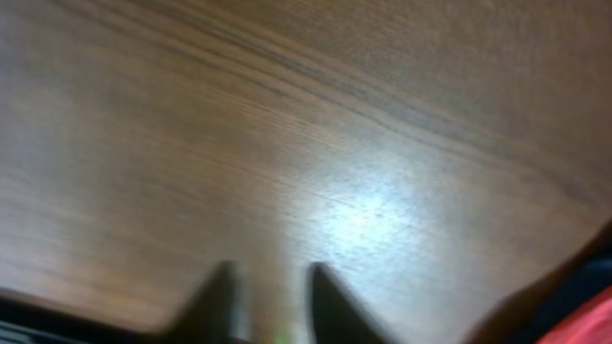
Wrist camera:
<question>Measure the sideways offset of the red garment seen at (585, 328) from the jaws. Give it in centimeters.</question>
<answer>About 26.2 cm right, I think.</answer>
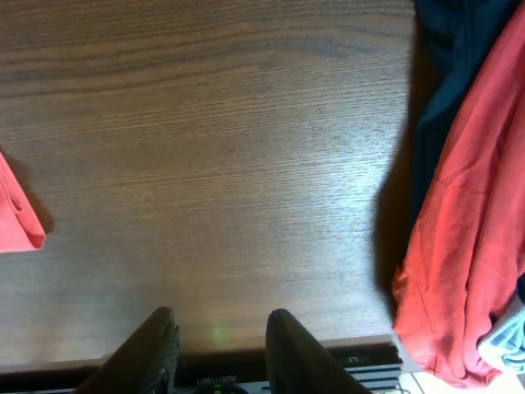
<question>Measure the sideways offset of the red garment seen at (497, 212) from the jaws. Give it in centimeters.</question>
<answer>About 17.7 cm right, I think.</answer>
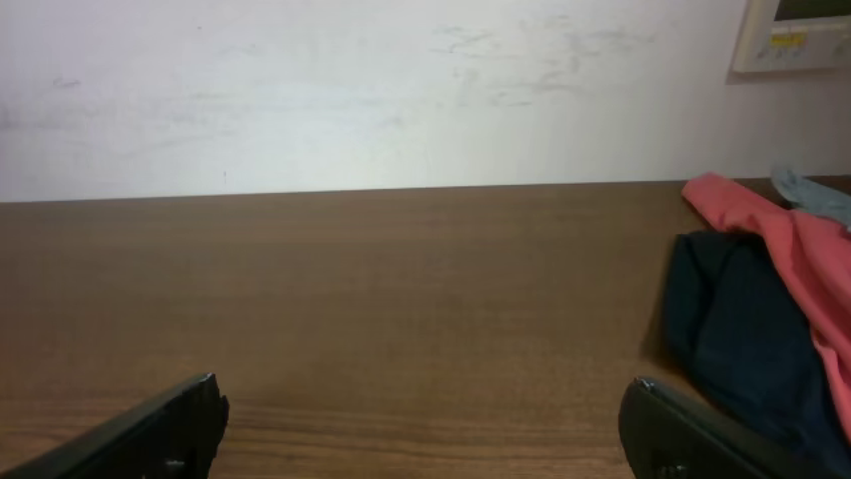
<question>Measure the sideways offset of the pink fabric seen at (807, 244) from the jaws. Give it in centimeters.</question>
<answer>About 31.6 cm right, I think.</answer>
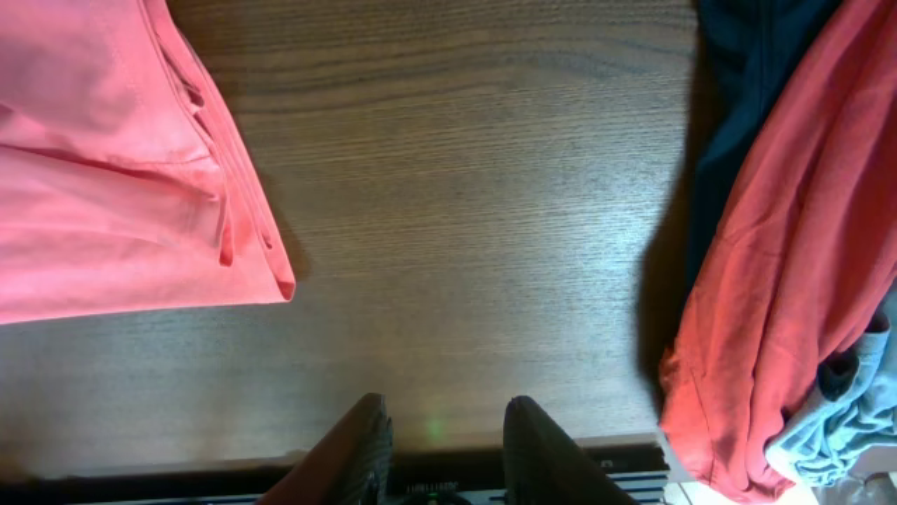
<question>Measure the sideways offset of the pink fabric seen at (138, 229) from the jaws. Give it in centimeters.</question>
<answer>About 18.2 cm left, I think.</answer>
